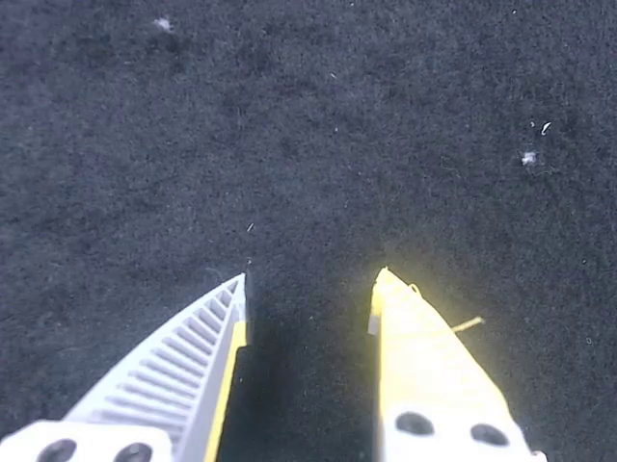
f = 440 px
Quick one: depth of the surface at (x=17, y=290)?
0.126 metres

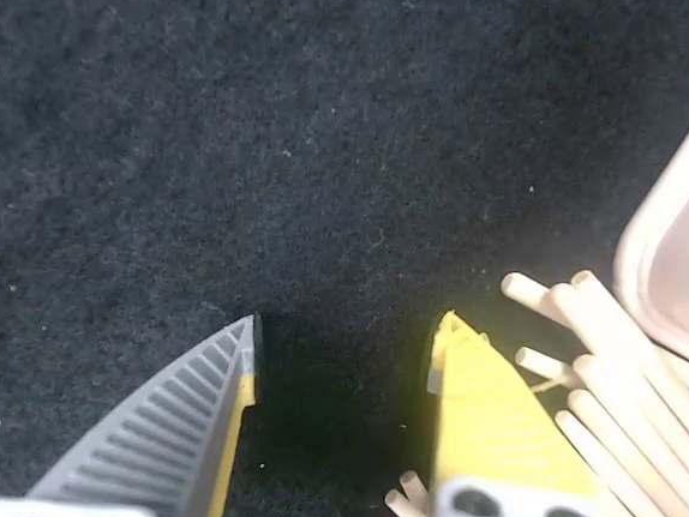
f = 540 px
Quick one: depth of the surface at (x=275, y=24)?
0.106 metres

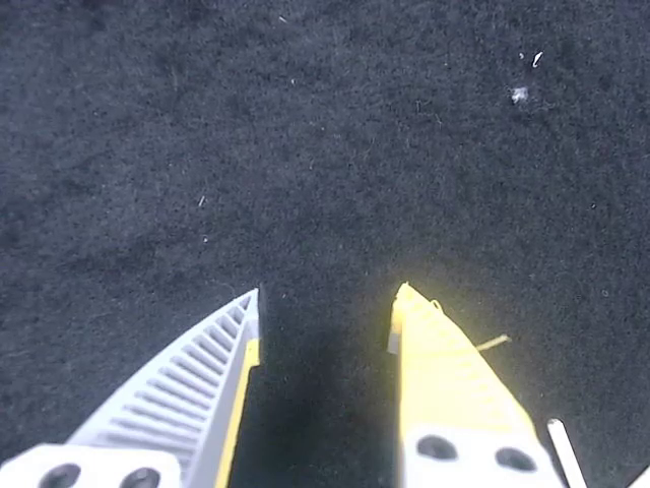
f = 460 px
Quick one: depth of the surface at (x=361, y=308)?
0.153 metres

